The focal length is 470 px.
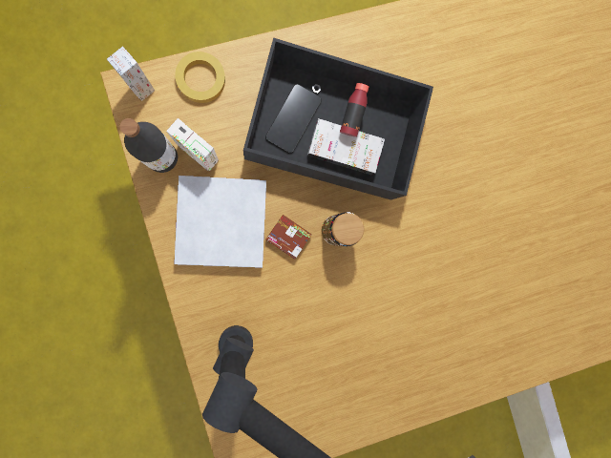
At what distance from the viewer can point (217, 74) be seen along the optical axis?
1.118 metres

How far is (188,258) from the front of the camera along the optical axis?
1.087 meters

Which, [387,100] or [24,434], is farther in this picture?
[24,434]

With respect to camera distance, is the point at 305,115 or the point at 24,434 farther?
the point at 24,434

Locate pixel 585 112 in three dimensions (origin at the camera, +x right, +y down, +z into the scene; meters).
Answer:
(0.746, -0.311, 1.249)

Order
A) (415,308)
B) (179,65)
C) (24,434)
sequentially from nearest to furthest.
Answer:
(179,65)
(415,308)
(24,434)

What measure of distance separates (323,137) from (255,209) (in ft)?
0.776

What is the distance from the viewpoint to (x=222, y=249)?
3.598 feet

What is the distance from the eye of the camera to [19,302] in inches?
67.31

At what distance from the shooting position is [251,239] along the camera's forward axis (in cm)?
110.5

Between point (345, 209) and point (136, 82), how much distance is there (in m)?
0.558

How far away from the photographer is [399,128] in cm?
118.7

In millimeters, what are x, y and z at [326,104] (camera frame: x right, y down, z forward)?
(51, -310, 1167)

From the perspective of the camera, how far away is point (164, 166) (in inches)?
41.69

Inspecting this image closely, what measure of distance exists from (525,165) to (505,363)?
0.515 m

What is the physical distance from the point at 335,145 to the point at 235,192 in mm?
265

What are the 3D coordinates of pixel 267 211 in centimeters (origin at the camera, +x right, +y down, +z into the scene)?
(-9.2, -4.3, 114.8)

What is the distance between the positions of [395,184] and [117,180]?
1.109m

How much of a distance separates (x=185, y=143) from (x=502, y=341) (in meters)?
0.919

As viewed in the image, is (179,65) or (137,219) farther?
(137,219)

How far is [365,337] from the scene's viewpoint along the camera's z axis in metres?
1.168

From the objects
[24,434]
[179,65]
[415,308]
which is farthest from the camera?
[24,434]

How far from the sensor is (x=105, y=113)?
5.771 feet
